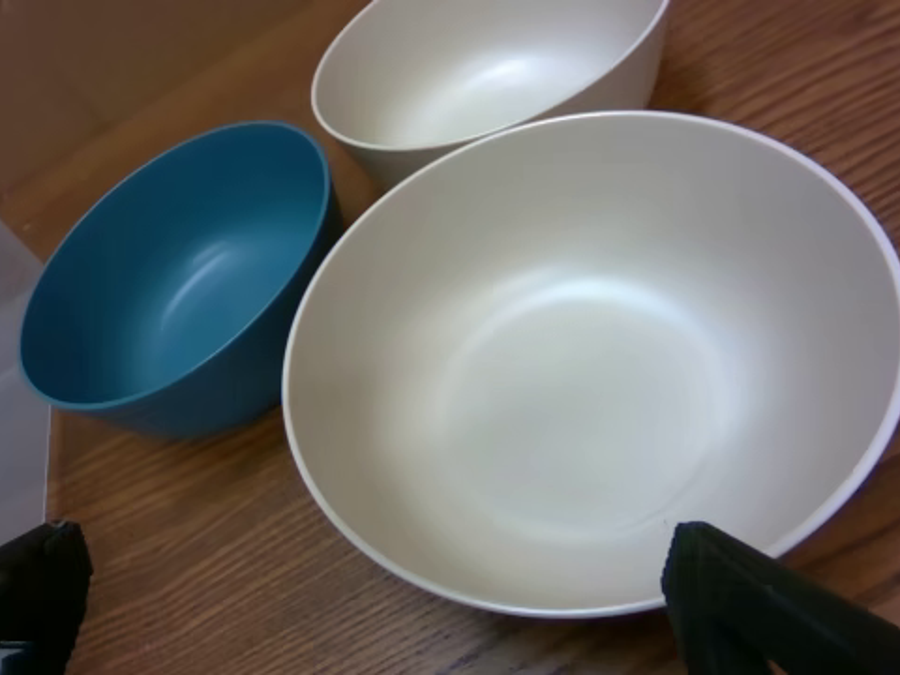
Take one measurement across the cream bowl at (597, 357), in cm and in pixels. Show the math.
Actual size ≈ 16.3 cm
Edges: (305, 486), (888, 236)
Apparent size = √((888 - 305)² + (486 - 236)²) = 634 px
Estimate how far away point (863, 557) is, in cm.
16.1
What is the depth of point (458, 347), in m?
0.248
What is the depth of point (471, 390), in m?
0.239
